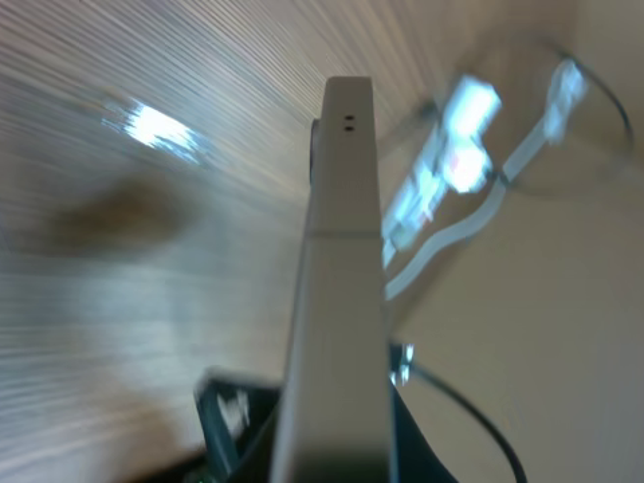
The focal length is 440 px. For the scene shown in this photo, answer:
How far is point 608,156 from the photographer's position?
837 millimetres

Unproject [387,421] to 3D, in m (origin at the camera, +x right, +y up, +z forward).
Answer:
(0.009, -0.025, 0.060)

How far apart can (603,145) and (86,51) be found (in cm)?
93.3

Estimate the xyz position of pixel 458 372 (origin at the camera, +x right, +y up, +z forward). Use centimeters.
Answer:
(28.0, -26.8, 88.0)

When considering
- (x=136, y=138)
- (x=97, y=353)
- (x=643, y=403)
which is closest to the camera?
(x=136, y=138)

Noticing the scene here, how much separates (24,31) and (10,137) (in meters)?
0.043

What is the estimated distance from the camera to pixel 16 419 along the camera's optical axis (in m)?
0.279

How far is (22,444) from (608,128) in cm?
92.6

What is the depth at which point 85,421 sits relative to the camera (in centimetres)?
33.2

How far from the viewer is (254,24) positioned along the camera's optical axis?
22.8 centimetres

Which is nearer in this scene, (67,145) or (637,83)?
(67,145)

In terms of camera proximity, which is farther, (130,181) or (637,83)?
(637,83)

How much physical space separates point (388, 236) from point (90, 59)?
389mm

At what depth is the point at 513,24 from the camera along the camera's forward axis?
17.66 inches

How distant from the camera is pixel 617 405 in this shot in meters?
0.747

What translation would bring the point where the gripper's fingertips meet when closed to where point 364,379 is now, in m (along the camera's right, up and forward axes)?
(0.004, 0.013, -0.031)

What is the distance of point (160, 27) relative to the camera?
0.640 feet

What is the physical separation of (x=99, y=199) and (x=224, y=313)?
181 millimetres

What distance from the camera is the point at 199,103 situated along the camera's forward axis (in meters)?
0.234

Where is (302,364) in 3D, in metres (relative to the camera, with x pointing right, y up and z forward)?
(-0.003, -0.019, 0.066)

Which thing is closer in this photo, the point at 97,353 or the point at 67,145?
the point at 67,145

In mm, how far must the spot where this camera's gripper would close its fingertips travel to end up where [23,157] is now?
173

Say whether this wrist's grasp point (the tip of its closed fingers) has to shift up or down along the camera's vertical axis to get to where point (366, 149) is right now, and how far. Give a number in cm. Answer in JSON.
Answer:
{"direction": "up", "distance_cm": 5.6}

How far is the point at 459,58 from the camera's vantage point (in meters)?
0.409

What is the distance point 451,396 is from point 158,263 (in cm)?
76.2

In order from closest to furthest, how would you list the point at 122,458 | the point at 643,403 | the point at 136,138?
the point at 136,138, the point at 122,458, the point at 643,403

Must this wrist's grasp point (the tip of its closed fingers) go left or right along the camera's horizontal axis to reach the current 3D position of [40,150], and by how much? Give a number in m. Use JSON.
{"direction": "left", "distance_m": 0.124}
